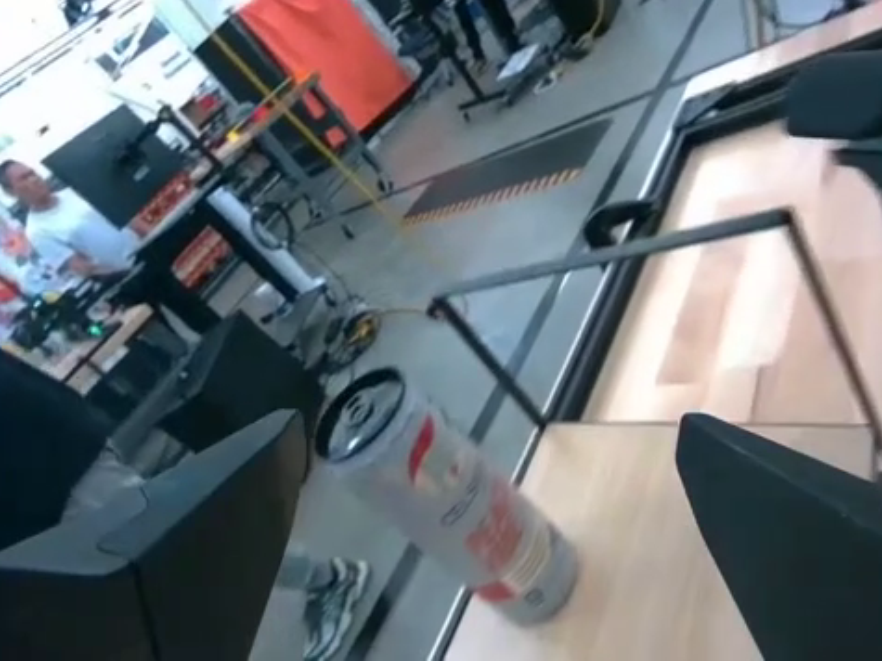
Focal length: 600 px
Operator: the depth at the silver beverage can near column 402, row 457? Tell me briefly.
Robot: 256 mm.
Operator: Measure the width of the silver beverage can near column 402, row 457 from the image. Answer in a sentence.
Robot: My estimate is 50 mm.
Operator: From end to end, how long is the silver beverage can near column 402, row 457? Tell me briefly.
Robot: 162 mm or so.
